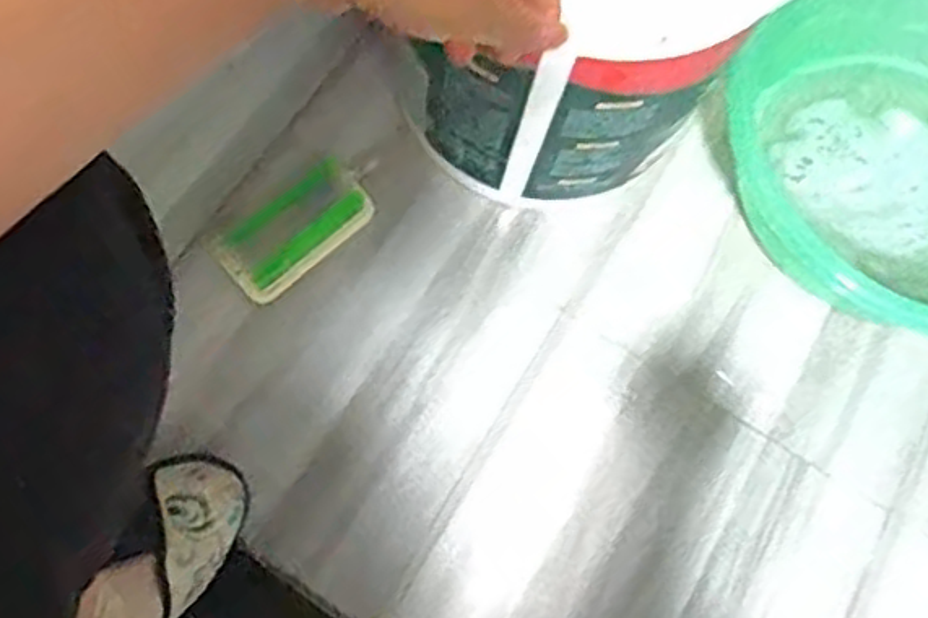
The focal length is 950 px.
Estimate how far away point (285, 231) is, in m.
0.815
